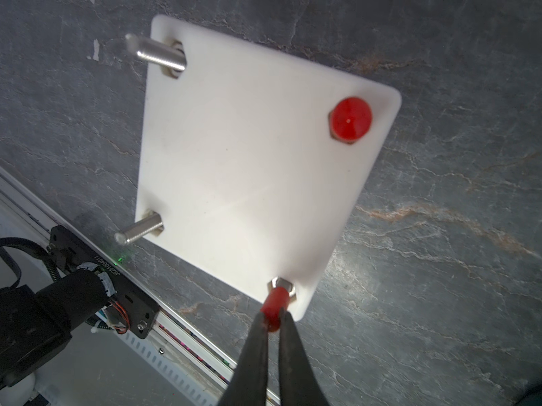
The image puts the cream-white box seen at 243,158 at a depth of 4.0 inches.
The z-distance from the camera to the point at 398,39 is 6.2 inches.
For the point at 393,276 versus the smooth red plastic sleeve seen at 276,299, the deeper object is the point at 393,276.
Between the cream-white box seen at 243,158 and the smooth red plastic sleeve seen at 276,299, the distance is 2.4 inches.
Along the viewing axis, the point at 519,118 lies beyond the point at 295,69 by 2.6 inches.
